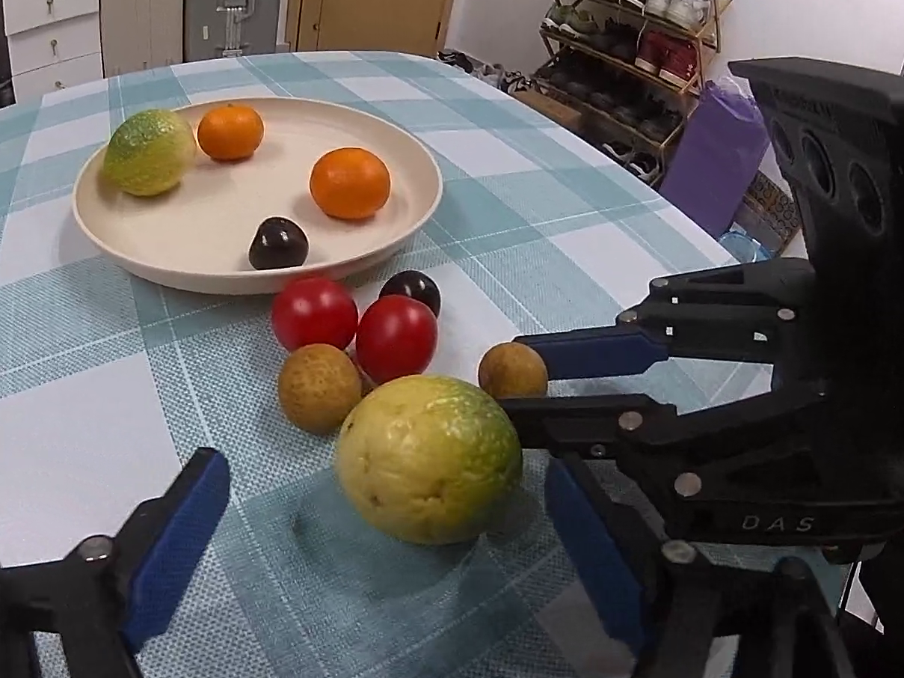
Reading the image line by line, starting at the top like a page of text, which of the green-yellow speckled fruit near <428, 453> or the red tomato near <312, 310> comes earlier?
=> the red tomato
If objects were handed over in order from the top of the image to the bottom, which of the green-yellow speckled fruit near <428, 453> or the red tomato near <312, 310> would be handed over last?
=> the green-yellow speckled fruit
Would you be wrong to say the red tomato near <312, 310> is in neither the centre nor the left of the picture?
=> yes
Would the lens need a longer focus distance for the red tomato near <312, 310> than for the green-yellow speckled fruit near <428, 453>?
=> yes
